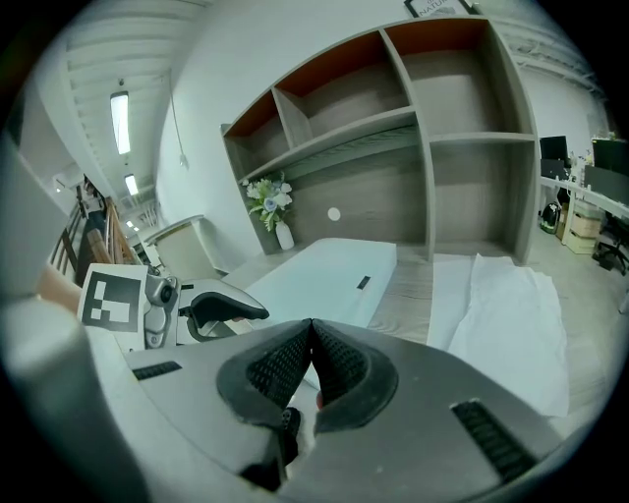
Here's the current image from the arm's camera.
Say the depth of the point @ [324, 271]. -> 30.3 centimeters.
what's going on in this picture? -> a gripper with dark textured fingers is held in front of a wooden shelf unit, with a vase of flowers, a pale flat slab and a white cloth nearby in a bright indoor space.
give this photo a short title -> gripper near a wooden shelf
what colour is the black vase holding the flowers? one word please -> white
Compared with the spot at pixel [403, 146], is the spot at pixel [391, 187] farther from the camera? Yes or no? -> Yes.
